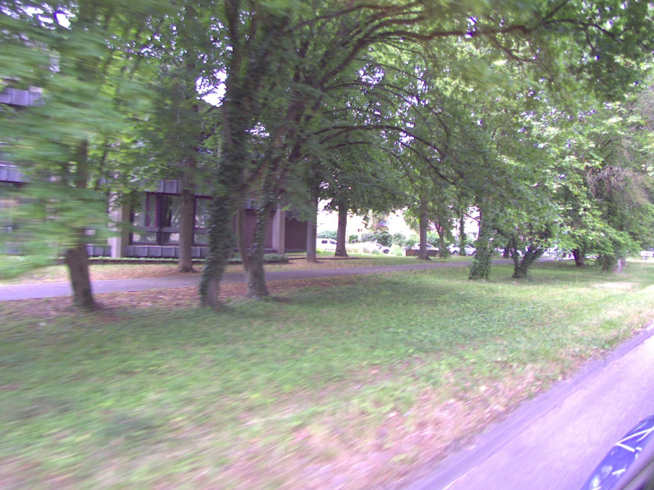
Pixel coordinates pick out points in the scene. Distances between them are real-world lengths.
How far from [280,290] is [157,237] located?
10.6 metres

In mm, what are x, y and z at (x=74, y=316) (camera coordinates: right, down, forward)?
(-4772, 1312, 7472)

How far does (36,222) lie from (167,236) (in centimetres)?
1814

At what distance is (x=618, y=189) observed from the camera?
1559cm

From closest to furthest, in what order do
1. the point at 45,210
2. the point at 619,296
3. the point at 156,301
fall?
the point at 45,210 < the point at 156,301 < the point at 619,296

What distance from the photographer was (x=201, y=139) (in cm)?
502

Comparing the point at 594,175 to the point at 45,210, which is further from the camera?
the point at 594,175

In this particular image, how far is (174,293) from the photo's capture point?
10.3m

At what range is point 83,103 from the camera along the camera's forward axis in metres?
2.66

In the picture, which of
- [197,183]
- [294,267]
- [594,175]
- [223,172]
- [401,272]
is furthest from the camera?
[294,267]

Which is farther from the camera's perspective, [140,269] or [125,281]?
[140,269]

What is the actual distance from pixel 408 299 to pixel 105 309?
22.8 feet

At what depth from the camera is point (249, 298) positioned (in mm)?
9869

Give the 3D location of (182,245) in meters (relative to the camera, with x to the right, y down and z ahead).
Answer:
(-5.64, 0.03, 15.59)

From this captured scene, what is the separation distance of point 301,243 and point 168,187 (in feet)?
51.3

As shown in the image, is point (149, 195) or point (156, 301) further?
point (149, 195)

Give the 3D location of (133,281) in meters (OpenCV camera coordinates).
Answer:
(-5.78, 1.04, 11.90)

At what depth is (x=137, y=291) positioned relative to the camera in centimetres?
1019

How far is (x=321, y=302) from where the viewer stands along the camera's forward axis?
32.8ft

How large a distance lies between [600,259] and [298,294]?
2855 centimetres

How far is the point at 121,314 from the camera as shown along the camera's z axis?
7.89 m

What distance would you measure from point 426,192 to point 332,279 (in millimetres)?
4506

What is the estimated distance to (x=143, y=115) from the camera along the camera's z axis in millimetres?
2837
